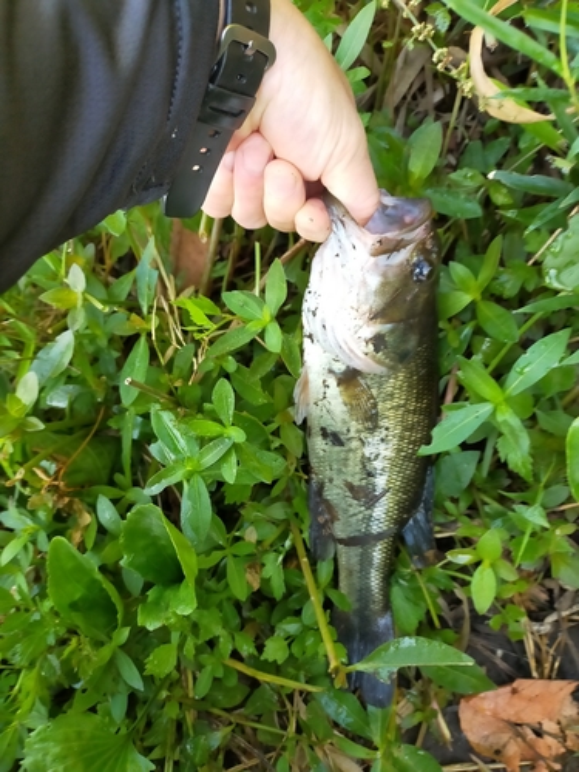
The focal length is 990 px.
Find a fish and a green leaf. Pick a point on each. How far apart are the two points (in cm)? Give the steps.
Fish: pixel (369, 408), depth ≈ 56.8 cm
Green leaf: pixel (409, 656), depth ≈ 54.5 cm
Difference across the image ≈ 13.8 cm
Depth difference = 56.8 − 54.5 = 2.3 cm
Straight-line distance = √(difference across the image² + depth difference²) = √(13.8² + 2.3²) = 14.0 cm
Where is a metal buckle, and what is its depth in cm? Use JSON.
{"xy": [247, 42], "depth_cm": 43.8}
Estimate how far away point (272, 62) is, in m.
0.450
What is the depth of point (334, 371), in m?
0.558
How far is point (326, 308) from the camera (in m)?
0.534
